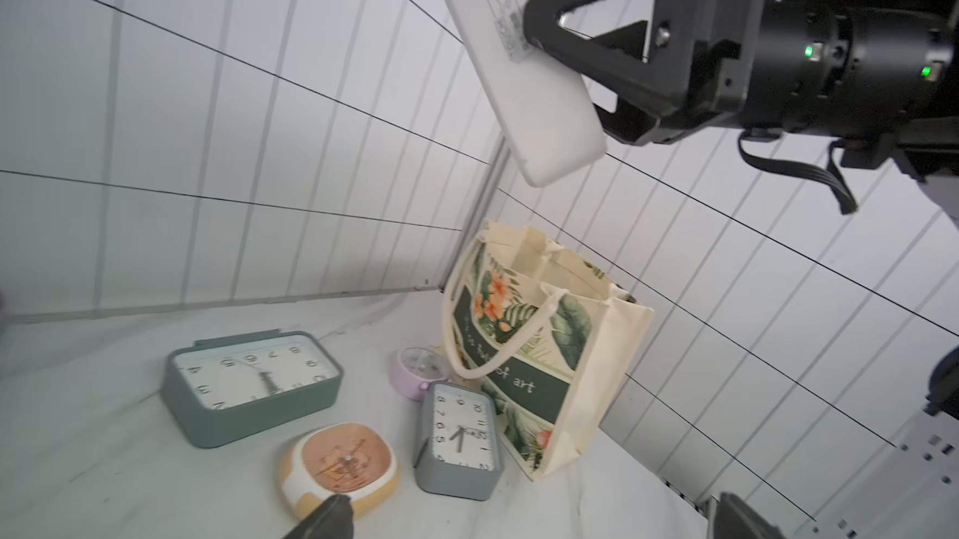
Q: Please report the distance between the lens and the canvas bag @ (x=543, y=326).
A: The canvas bag appears at a camera distance of 48.2 cm.
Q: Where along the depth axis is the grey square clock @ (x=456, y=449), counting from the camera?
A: Along the camera's viewing axis, the grey square clock @ (x=456, y=449) is 43.8 cm out.
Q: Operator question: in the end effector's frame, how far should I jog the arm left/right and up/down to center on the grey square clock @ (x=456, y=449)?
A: The in-plane displacement from the gripper axis to the grey square clock @ (x=456, y=449) amounts to 8.0 cm left and 25.7 cm down.
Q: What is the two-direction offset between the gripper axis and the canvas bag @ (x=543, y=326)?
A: The in-plane displacement from the gripper axis to the canvas bag @ (x=543, y=326) amounts to 2.7 cm right and 15.6 cm down.
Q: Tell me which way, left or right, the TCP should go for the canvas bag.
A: The canvas bag is positioned to the gripper's right.
